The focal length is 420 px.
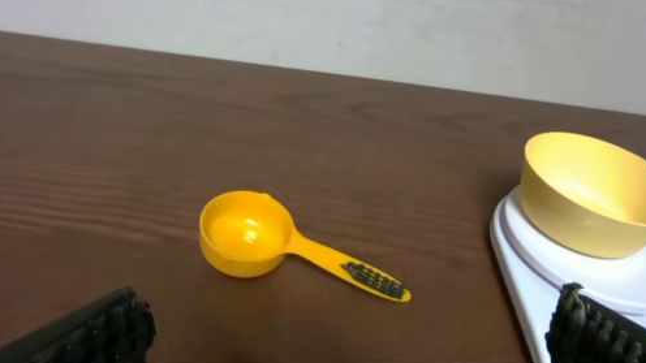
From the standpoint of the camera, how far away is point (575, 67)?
58.0cm

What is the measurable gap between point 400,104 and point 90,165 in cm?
35.9

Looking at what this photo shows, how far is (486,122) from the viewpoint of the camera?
53.8 centimetres

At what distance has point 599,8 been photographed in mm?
528

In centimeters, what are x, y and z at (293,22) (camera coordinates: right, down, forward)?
(-3.8, -21.2, 56.3)

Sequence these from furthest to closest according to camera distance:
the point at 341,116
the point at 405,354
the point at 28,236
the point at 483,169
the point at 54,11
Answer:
1. the point at 54,11
2. the point at 341,116
3. the point at 483,169
4. the point at 28,236
5. the point at 405,354

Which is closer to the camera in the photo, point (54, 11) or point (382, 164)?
point (382, 164)

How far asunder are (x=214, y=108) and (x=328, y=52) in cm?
19.1

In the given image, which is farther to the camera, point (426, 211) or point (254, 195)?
point (426, 211)

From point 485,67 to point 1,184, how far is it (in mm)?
564

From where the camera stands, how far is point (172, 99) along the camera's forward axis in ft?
1.61

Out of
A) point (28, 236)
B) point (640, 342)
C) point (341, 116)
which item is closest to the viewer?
point (640, 342)

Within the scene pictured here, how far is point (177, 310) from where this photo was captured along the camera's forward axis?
0.27m

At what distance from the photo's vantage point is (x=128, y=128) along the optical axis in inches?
17.02

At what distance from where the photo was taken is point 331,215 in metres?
0.36

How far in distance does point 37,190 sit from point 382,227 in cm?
27.7

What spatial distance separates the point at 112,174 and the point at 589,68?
0.62 meters

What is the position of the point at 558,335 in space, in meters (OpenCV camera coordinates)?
(0.056, 0.036, 0.097)

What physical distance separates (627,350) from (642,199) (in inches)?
12.54

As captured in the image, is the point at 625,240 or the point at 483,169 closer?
the point at 625,240

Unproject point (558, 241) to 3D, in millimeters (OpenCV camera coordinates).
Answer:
(170, 43, 293)

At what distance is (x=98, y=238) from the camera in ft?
1.03

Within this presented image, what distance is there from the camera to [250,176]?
0.39 m
